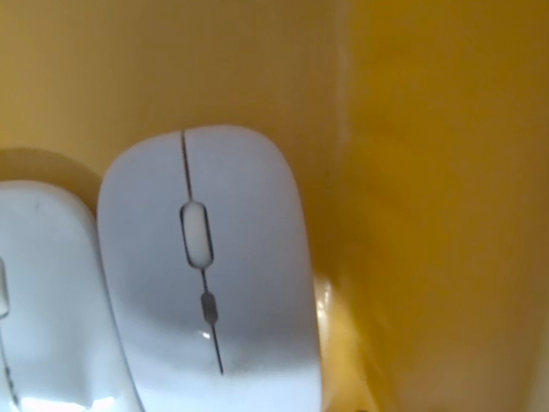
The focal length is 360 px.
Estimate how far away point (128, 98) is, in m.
0.107
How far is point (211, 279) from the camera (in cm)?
9.3
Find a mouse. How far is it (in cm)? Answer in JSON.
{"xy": [204, 249], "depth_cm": 9.1}
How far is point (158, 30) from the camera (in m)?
0.101
